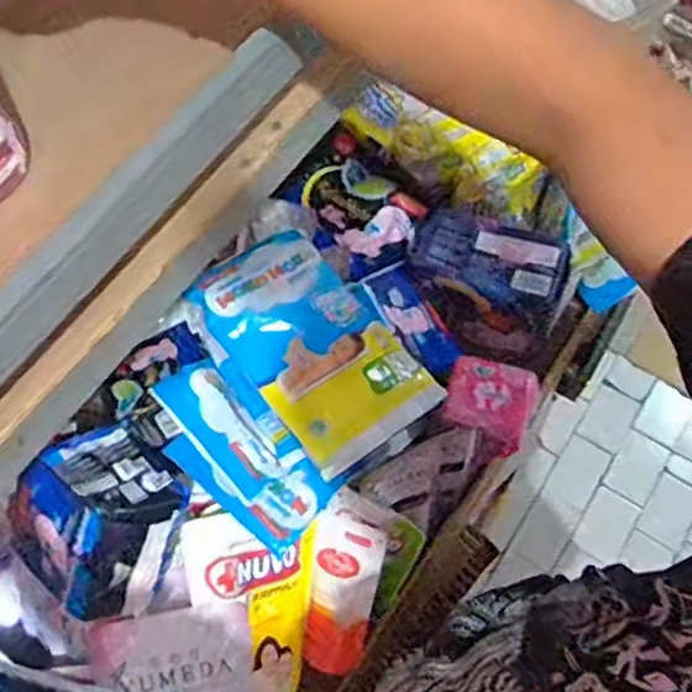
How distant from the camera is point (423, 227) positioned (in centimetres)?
78.0

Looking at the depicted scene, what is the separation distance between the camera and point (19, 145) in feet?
1.469

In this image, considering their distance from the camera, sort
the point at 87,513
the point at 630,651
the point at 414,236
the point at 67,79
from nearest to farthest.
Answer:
1. the point at 630,651
2. the point at 67,79
3. the point at 87,513
4. the point at 414,236

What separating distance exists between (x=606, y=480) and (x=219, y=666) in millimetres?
1107

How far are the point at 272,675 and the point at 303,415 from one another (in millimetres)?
250

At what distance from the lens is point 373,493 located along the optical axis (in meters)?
0.678

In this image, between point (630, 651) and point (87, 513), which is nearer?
point (630, 651)

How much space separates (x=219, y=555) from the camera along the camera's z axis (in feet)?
2.170

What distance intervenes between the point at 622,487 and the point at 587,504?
3.16 inches

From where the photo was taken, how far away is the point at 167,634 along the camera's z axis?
2.145 feet

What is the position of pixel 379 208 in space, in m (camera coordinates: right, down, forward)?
(0.040, -0.162, 0.868)

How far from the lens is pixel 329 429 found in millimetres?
613

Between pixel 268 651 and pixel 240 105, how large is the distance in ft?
1.623

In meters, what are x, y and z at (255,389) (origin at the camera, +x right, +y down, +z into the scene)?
(-0.080, 0.039, 0.647)

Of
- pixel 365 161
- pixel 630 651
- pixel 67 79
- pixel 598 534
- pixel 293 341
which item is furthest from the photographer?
pixel 598 534

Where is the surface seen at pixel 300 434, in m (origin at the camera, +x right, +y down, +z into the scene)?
(-0.038, 0.075, 0.626)

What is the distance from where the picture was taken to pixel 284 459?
647 mm

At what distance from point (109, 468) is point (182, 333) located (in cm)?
16.1

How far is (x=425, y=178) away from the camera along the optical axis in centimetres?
86.4

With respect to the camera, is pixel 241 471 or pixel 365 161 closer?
pixel 241 471

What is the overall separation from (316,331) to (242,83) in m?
0.301

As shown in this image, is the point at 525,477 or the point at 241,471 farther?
the point at 525,477

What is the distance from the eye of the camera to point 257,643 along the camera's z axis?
2.171ft
